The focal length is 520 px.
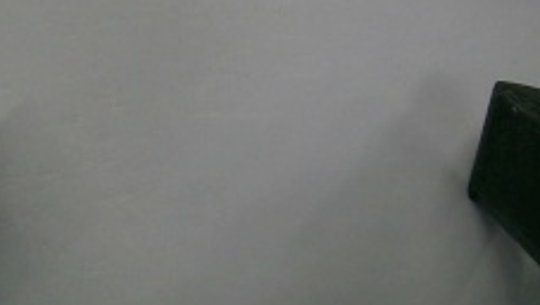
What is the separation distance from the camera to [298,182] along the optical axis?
0.335 ft

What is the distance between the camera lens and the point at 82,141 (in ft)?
0.319

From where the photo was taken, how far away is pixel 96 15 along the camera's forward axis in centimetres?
10.7

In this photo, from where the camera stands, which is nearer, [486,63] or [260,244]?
[260,244]

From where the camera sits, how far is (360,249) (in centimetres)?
10.0

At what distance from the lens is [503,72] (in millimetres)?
119

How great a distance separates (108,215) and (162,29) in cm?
4.2

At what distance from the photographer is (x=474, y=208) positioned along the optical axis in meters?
0.106

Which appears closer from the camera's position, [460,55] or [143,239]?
[143,239]

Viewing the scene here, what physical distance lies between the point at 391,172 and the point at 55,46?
73 mm

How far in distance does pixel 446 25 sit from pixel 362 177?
0.140 ft

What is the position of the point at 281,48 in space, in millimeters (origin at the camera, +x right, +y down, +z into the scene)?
(2, -22, 112)

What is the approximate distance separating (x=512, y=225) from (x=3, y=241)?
0.085m

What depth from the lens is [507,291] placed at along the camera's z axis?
10.2 cm

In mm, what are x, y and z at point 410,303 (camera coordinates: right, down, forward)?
(24, 26, 98)

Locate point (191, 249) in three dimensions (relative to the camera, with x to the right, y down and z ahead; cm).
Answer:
(-1.5, 1.7, 9.4)

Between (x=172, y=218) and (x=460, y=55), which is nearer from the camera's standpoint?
(x=172, y=218)

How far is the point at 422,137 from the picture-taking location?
11.0cm

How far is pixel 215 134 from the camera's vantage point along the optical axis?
4.04 inches

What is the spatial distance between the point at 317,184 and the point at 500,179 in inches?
1.21
